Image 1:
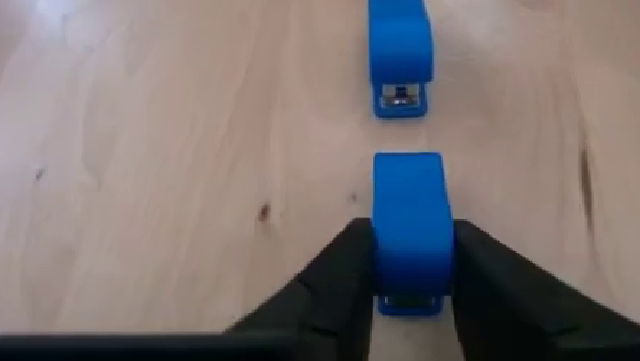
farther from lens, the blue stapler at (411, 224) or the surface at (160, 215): surface at (160, 215)
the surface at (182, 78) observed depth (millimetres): 155
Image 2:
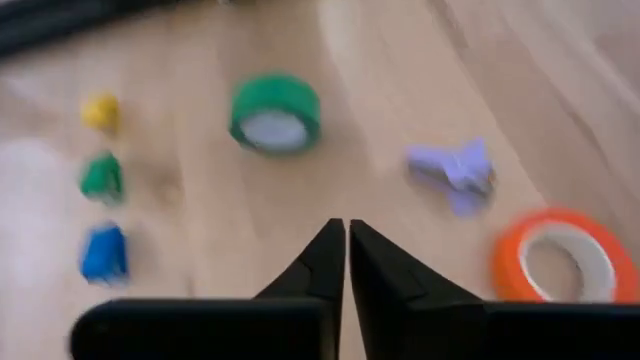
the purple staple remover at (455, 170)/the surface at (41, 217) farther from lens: surface at (41, 217)
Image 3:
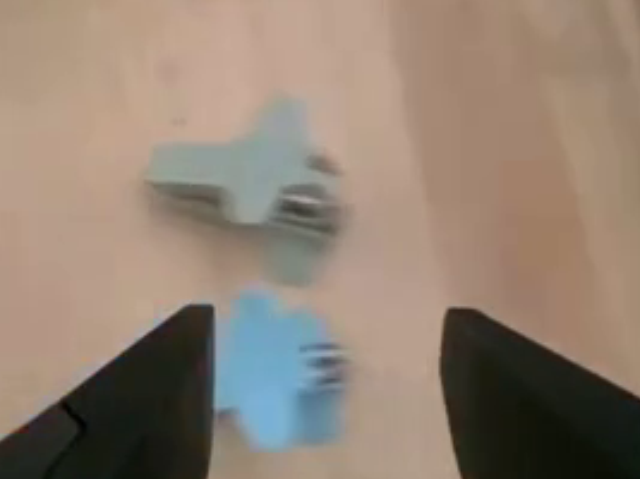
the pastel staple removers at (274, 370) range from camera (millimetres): 181
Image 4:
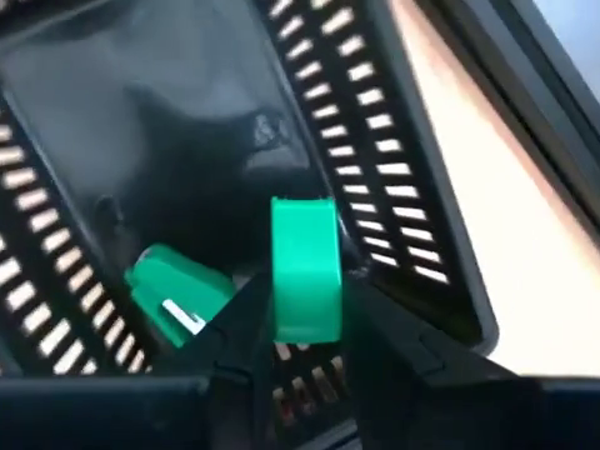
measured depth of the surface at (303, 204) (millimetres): 107
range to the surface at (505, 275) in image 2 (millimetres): 190
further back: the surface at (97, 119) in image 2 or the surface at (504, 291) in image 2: surface at (97, 119) in image 2
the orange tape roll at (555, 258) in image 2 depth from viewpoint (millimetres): 191
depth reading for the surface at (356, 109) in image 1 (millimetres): 141
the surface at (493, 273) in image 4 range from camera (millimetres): 179
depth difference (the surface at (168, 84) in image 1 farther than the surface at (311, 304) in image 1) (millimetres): 87
